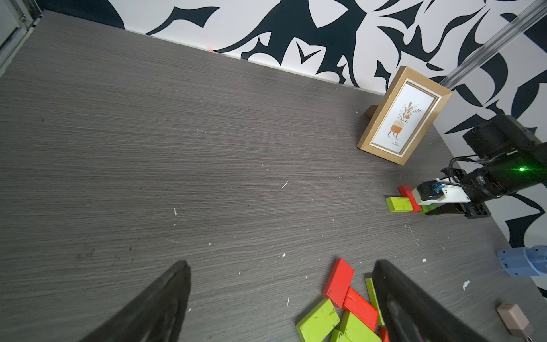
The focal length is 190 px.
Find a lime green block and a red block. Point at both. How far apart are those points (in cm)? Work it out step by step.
Lime green block: at (322, 319), depth ≈ 26.8 cm
Red block: at (339, 282), depth ≈ 30.1 cm
Gap in the image plane ≈ 4.6 cm
Depth gap = 30.1 − 26.8 = 3.3 cm
Total distance = √(gap in the image plane² + depth gap²) = √(4.6² + 3.3²) = 5.7 cm
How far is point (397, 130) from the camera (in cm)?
48.3
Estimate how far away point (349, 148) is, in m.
0.490
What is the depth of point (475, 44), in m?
0.655
